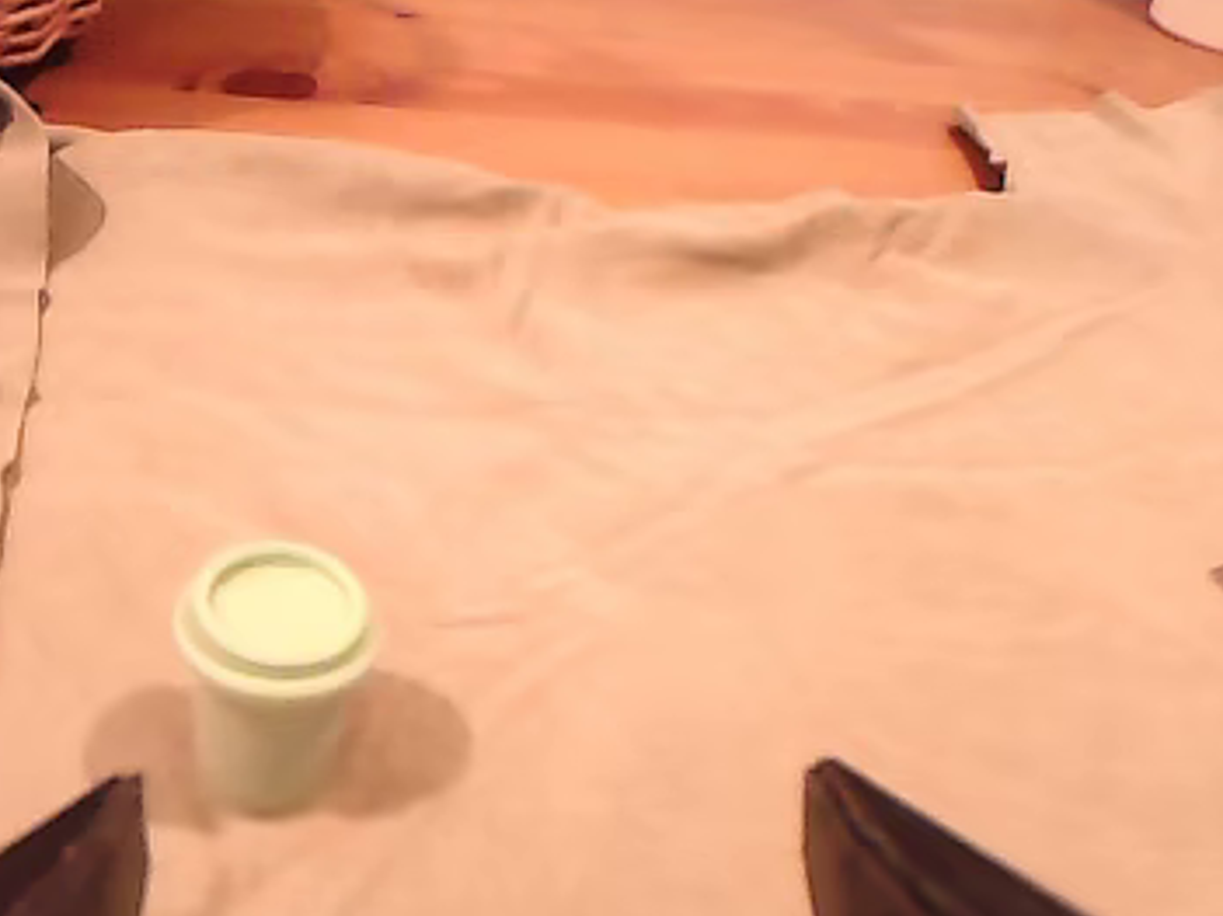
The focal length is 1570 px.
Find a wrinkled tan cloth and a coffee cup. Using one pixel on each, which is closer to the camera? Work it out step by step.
Wrinkled tan cloth: pixel (939, 492), depth ~ 40.6 cm
Coffee cup: pixel (273, 621), depth ~ 27.2 cm
Depths: 27.2 < 40.6
Closer: coffee cup
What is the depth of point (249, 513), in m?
0.36
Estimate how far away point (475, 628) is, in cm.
33.5
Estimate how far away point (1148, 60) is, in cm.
73.0
